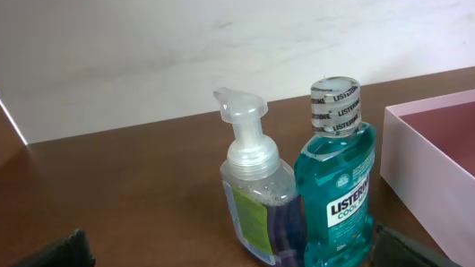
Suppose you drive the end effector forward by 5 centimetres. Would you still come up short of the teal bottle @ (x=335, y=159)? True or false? true
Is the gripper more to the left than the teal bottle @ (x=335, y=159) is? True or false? true
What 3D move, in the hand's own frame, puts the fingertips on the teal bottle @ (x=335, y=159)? 6.9 centimetres to the right, 2.5 centimetres down, 10.0 centimetres forward
